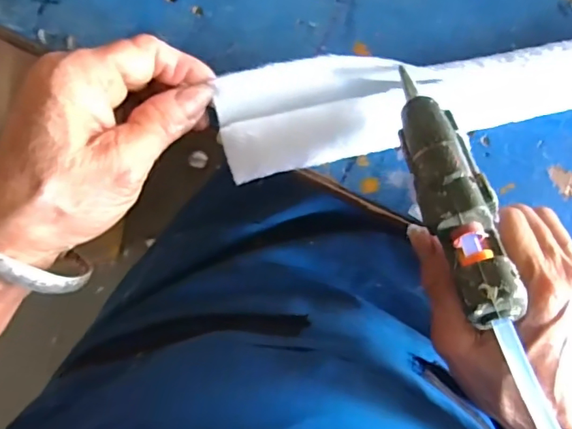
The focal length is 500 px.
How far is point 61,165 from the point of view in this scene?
205 millimetres

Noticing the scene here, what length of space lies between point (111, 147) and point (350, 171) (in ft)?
0.406

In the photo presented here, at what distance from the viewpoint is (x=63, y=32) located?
0.912 feet

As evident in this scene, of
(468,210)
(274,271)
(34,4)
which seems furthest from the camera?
(274,271)

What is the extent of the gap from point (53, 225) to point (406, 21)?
0.208 metres

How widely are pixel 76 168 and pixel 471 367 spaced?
0.613ft

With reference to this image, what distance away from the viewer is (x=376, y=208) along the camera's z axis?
27.6cm

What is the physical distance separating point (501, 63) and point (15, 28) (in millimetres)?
253

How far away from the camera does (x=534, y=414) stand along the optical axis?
0.172 m

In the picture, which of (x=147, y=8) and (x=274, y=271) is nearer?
(x=147, y=8)

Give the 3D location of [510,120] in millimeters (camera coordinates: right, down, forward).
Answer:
(130, -54, 269)

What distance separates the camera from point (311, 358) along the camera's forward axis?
26.0 cm

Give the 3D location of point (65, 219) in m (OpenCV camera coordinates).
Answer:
(-0.084, 0.002, 0.211)

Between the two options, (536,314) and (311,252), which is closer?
(536,314)

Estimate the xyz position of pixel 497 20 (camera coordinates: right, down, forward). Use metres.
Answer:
(0.127, -0.116, 0.282)

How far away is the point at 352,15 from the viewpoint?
0.282m

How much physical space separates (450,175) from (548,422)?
0.101 metres

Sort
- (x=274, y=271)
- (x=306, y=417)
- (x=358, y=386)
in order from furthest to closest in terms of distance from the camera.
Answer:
(x=274, y=271)
(x=358, y=386)
(x=306, y=417)

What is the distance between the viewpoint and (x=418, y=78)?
252 millimetres

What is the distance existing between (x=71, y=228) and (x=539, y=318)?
0.198 metres

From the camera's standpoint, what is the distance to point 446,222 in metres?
0.196

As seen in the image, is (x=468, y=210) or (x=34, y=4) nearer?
(x=468, y=210)

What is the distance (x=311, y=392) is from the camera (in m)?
0.235
